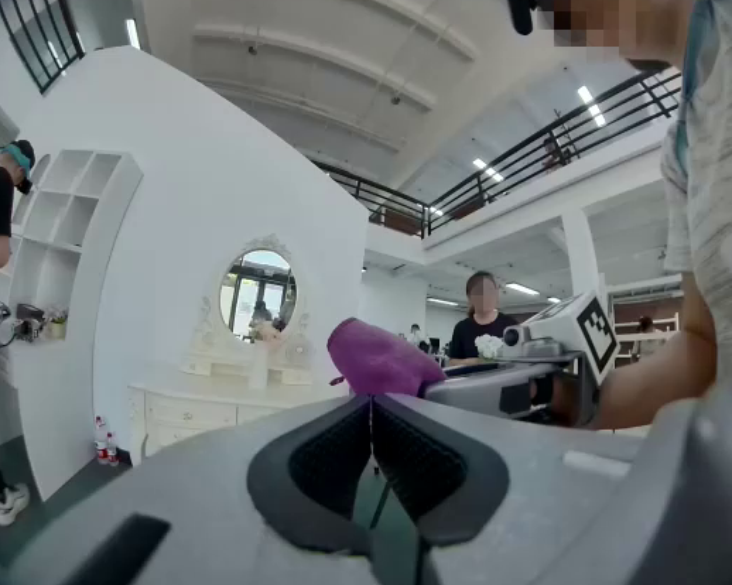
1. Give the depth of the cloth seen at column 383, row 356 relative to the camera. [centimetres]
~13.8 centimetres
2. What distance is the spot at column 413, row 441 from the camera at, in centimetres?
~7.4 centimetres
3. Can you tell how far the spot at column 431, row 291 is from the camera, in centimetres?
~506.8 centimetres
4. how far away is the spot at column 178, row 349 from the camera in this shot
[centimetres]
~92.2 centimetres
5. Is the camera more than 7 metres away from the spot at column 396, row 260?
No
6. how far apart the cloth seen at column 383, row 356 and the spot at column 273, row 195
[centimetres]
~143.8 centimetres
